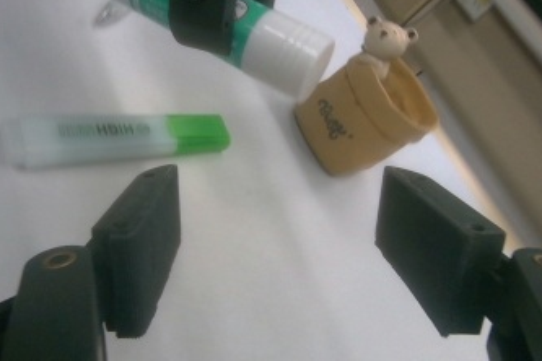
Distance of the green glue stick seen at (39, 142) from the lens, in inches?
~6.2 in.

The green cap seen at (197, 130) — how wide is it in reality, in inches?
~0.9 in.

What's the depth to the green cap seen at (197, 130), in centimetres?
~21.2 cm.

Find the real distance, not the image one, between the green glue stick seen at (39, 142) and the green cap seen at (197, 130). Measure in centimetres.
~8.4 cm.

